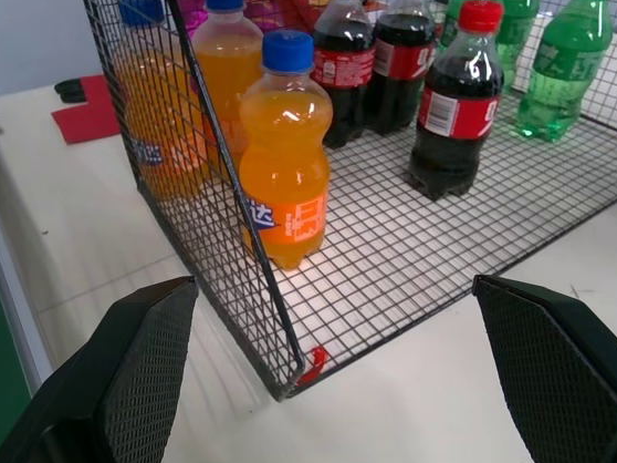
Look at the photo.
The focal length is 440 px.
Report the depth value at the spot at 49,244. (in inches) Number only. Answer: 13.3
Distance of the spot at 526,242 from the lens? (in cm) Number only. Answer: 35.2
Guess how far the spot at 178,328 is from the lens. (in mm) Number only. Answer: 91
